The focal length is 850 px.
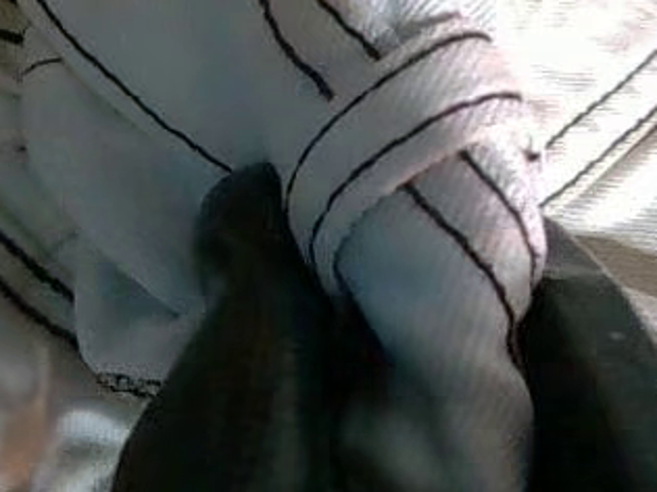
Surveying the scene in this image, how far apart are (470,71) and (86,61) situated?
0.165 feet

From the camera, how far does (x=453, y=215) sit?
2.64 inches

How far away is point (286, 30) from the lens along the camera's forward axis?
7.8 centimetres

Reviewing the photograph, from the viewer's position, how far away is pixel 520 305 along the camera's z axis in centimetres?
6.9

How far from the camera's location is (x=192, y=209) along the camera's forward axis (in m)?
0.095

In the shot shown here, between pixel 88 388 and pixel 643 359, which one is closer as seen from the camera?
pixel 643 359

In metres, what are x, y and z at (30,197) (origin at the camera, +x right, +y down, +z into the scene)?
(-0.037, -0.006, 0.106)

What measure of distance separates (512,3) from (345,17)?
0.107 feet

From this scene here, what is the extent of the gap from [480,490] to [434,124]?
2.9cm

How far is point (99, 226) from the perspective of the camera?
100 millimetres

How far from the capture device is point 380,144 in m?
0.070

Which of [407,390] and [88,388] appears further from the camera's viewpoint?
[88,388]

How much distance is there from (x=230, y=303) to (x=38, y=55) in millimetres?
54

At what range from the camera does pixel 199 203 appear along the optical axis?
9.3 cm

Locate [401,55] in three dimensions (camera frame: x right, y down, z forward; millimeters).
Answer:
(6, -17, 72)

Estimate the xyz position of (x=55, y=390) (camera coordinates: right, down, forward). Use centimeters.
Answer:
(-3.4, 1.8, 10.5)

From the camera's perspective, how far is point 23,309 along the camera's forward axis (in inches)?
4.20

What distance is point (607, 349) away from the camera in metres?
0.065

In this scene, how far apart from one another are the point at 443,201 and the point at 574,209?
55mm

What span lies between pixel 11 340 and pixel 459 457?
0.208ft

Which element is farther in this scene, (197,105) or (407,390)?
(197,105)
